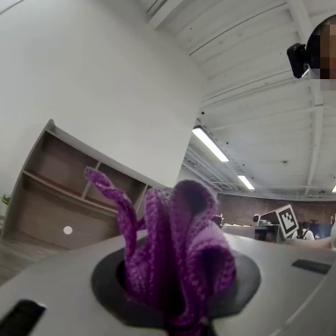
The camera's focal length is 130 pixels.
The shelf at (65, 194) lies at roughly 54 centimeters from the camera.
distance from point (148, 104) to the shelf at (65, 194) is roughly 86 centimeters
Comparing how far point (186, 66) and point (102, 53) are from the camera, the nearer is point (102, 53).
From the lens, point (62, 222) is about 59 centimeters away.
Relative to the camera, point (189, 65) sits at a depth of 138 centimeters.
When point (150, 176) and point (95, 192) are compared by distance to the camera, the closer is point (95, 192).
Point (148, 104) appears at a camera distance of 100 centimeters.
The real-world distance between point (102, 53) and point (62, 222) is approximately 117 centimeters.
